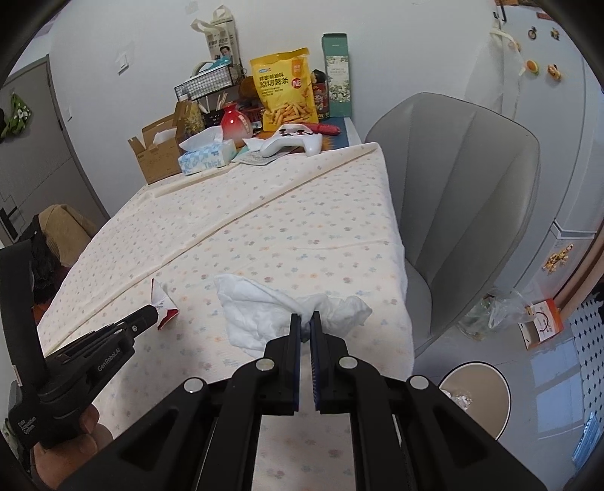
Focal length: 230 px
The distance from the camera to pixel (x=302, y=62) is 0.535 m.
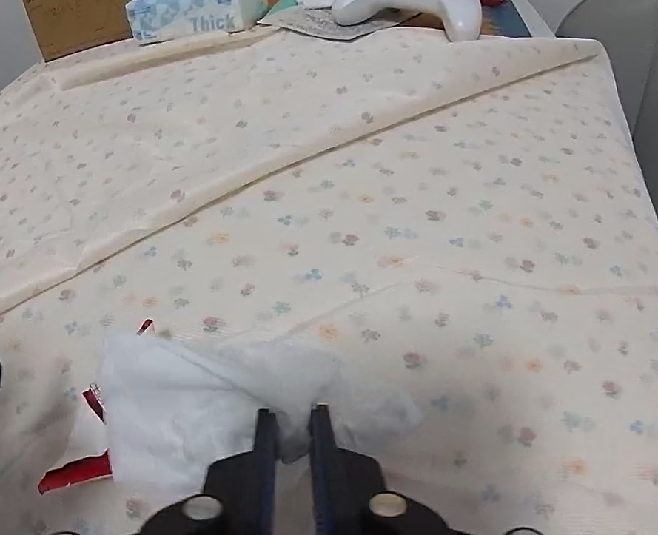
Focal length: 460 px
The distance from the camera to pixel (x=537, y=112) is 0.309 m.
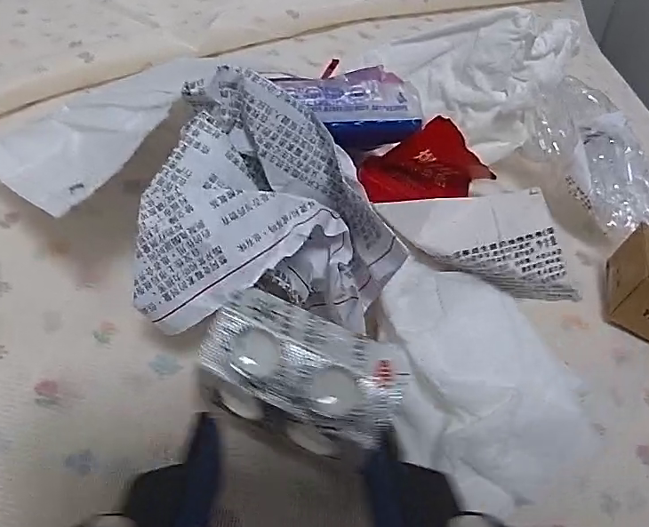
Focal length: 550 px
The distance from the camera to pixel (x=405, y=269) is 0.143 m.
